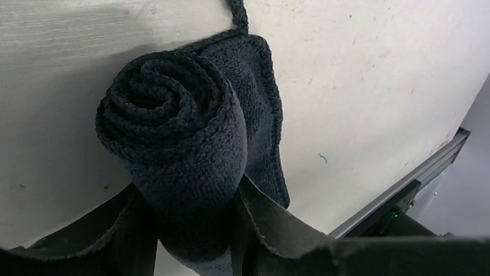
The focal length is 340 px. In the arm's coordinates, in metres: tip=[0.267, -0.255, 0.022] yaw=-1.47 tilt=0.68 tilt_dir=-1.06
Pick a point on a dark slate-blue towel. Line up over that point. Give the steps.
Dark slate-blue towel: at (189, 115)
Spot straight below the gripper: (177, 148)
Error right in the picture ≈ -0.017 m (measured parallel to the ground, though from here the point appears right of the landing spot)
Error up in the picture ≈ 0.047 m
Picture right, in the arm's axes = (cos(yaw), sin(yaw)) = (cos(-1.47), sin(-1.47)) = (0.101, -0.995)
Picture up, in the arm's axes = (-sin(yaw), cos(yaw)) = (0.995, 0.101)
Move = error right × picture right + error up × picture up = -0.017 × (0.101, -0.995) + 0.047 × (0.995, 0.101) = (0.045, 0.022) m
Goal = tip + move = (0.267, -0.255) + (0.045, 0.022) = (0.312, -0.233) m
Length of the move = √(0.045² + 0.022²) = 0.050 m
Already lined up (within 0.02 m)? 0.050 ≥ 0.02, so no
